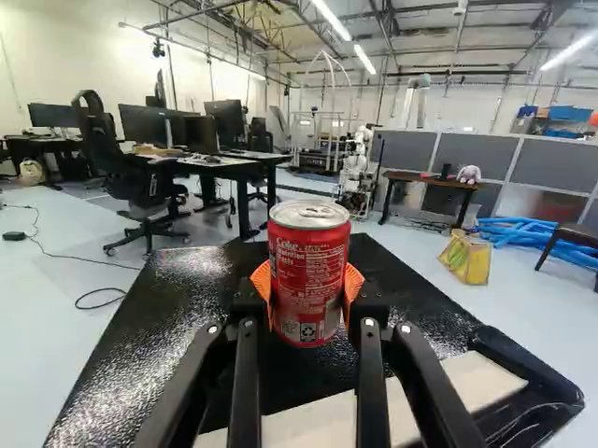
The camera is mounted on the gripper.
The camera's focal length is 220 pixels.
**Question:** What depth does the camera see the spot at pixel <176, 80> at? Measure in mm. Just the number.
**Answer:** 5317

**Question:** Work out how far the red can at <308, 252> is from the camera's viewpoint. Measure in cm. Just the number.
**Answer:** 13.6

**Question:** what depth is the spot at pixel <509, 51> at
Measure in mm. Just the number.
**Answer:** 5698

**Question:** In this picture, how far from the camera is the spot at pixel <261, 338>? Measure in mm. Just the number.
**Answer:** 125

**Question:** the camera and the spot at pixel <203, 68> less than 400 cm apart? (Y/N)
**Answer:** N

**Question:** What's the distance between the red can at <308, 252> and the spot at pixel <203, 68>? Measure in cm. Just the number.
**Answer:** 755.6

